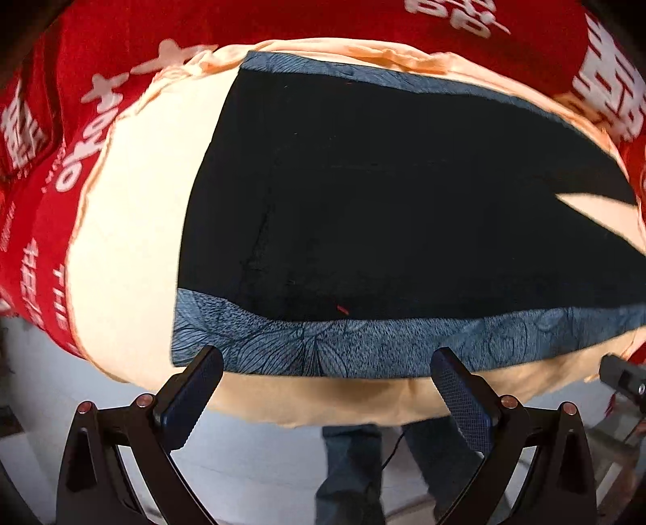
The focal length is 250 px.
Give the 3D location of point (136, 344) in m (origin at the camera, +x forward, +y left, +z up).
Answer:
(0.188, 0.190, -0.073)

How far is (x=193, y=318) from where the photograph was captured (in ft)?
0.579

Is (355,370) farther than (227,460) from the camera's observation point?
No

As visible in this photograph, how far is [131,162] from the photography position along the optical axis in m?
0.216

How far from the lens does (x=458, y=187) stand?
0.184 metres

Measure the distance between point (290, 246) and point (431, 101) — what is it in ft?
0.758

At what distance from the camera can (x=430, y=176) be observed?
187 mm

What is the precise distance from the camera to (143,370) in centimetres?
19.1

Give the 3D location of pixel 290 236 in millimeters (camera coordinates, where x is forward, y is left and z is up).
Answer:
(186, 26, 27)

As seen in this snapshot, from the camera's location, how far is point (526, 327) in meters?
0.159

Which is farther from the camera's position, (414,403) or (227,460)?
(227,460)

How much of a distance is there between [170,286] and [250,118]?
180mm

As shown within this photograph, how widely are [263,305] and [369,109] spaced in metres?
0.207

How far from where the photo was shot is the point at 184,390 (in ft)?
0.247

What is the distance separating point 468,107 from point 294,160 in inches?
8.87

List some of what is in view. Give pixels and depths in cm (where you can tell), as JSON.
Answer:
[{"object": "cream cloth", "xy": [129, 242], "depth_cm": 20.0}, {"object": "blue-grey leaf-print band", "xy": [363, 343]}]

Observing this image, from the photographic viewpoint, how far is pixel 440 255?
0.571ft
